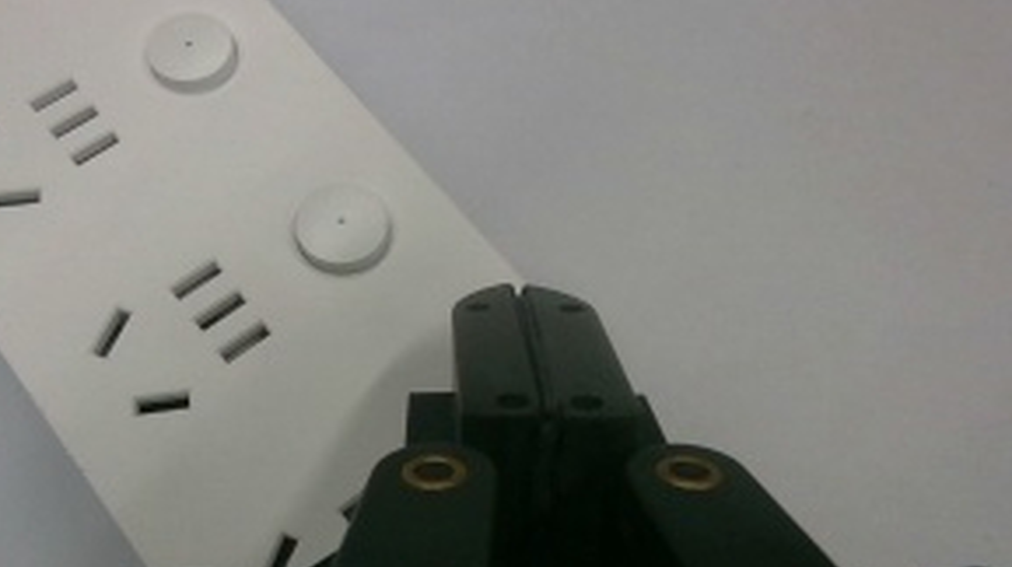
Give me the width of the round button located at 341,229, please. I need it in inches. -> roughly 0.6 in
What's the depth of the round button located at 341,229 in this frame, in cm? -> roughly 11.4 cm
